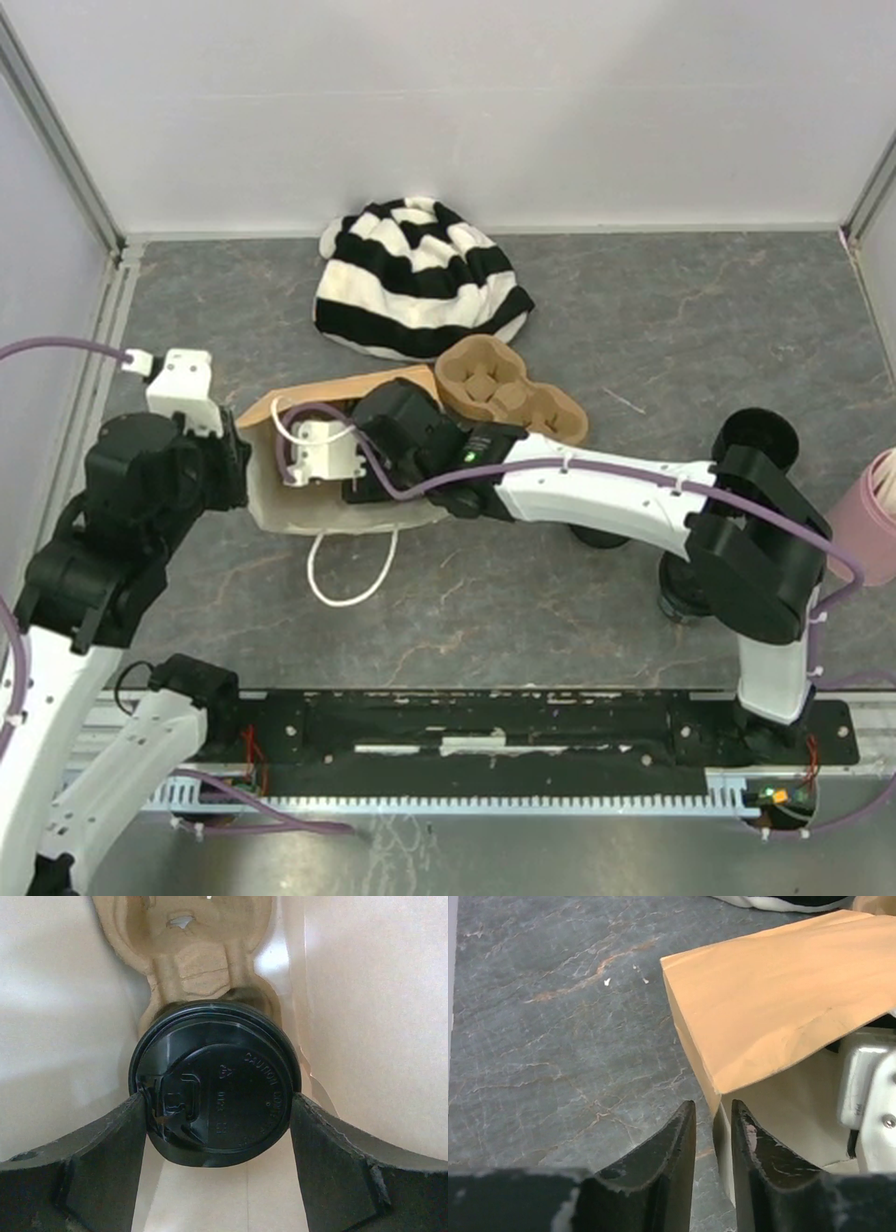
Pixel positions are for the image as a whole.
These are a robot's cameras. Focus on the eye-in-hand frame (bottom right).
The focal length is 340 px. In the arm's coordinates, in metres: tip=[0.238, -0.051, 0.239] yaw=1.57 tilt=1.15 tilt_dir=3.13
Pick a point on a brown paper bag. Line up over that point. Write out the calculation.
Brown paper bag: pixel (817, 979)
Spot straight below the gripper: (707, 1136)
Gap right in the image ~ 0.049 m
Gap up in the image ~ 0.058 m
Image right, in the arm's axes = (cos(yaw), sin(yaw)) = (cos(1.57), sin(1.57)) = (0.001, 1.000)
Image up, in the arm's axes = (-sin(yaw), cos(yaw)) = (-1.000, 0.001)
Move = gap right * image right + gap up * image up = 0.049 * (0.001, 1.000) + 0.058 * (-1.000, 0.001) = (-0.058, 0.049) m
New position = tip + move = (0.238, -0.051) + (-0.058, 0.049) = (0.180, -0.002) m
Distance to move = sqrt((-0.058)**2 + 0.049**2) = 0.076 m
Already lined up (within 0.02 m)? 0.076 >= 0.02, so no
